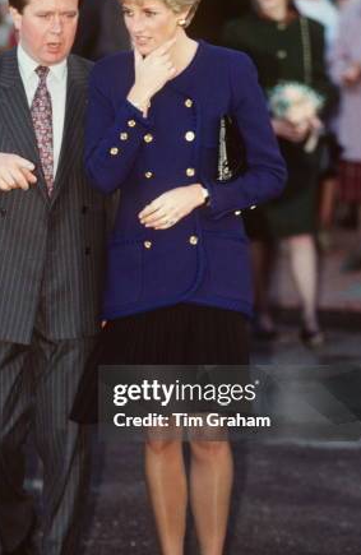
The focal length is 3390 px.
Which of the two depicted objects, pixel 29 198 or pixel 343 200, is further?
pixel 343 200

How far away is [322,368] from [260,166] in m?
0.67

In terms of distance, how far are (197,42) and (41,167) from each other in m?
0.60

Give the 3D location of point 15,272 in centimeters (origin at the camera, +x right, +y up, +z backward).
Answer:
(-48, 1, -979)

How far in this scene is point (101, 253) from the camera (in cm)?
991

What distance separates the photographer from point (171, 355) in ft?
30.8

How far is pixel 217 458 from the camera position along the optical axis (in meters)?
9.77

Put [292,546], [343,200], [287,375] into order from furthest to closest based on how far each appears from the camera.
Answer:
1. [343,200]
2. [292,546]
3. [287,375]

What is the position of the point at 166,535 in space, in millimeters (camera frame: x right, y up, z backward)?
(-41, -753, -9907)

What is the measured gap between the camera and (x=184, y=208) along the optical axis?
8953 mm

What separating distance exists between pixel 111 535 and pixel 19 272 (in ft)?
8.42

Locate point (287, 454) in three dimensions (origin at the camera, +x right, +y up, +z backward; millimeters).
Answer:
(455, -753, -14386)

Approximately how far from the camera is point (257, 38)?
17.9 m

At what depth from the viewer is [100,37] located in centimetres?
1651

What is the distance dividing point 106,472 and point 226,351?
14.4ft

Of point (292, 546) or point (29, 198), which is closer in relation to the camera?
point (29, 198)

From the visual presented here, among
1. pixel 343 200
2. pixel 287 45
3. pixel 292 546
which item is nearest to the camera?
pixel 292 546

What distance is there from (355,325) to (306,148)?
1865 mm

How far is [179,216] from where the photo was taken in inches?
352

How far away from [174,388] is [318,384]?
40cm

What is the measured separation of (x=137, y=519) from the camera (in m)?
12.5

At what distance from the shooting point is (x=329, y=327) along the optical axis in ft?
64.8
